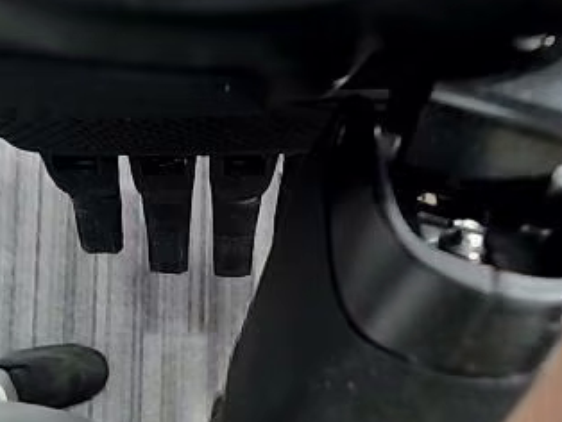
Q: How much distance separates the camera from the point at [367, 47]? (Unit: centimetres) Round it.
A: Roughly 6 centimetres.
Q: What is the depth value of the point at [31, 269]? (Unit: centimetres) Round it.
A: Roughly 55 centimetres.
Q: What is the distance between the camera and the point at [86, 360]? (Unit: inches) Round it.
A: Roughly 21 inches.
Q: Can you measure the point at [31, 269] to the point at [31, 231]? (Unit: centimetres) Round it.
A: Roughly 4 centimetres.
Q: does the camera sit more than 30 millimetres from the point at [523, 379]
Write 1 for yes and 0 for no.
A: 1
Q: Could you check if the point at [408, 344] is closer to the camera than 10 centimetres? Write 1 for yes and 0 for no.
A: 1
